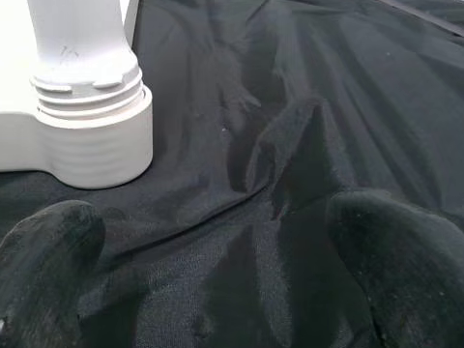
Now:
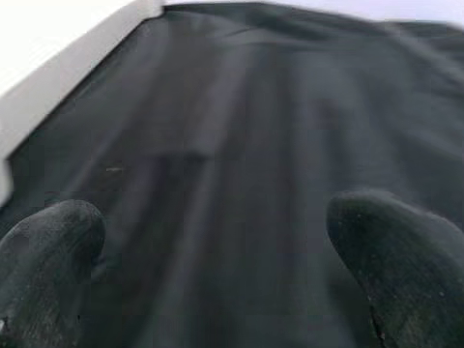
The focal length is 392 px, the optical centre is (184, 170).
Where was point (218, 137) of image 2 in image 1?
[288, 99]
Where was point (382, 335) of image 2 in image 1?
on the gripper
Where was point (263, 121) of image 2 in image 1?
[316, 83]
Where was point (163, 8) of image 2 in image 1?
out of view
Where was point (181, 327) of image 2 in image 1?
hidden
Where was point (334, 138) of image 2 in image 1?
[386, 93]
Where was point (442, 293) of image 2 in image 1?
on the gripper
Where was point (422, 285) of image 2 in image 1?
on the gripper
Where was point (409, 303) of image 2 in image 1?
on the gripper
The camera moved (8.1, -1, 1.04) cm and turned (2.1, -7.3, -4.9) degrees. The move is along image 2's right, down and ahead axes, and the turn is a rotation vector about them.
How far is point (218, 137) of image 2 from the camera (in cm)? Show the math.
In image 1: (288, 99)
Lens distortion: small
Corrected for the turn = (288, 99) rotated by (-2.1, 7.3, 4.9) degrees = (348, 123)
Disparity in x = 348 - 218 = 130 px
Pixels from centre = 348 - 184 = 164 px
Depth = (focal length * move right - pixels from centre * move ahead) / disparity = (392 * 8.1 - 164 * 1.04) / 130 = (3175.2 - 170.56) / 130 = 3004.64 / 130 = 23.1 cm
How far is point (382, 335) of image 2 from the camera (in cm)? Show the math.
In image 1: it moves with the camera, so can't triangulate
Estimated depth: about 7.9 cm
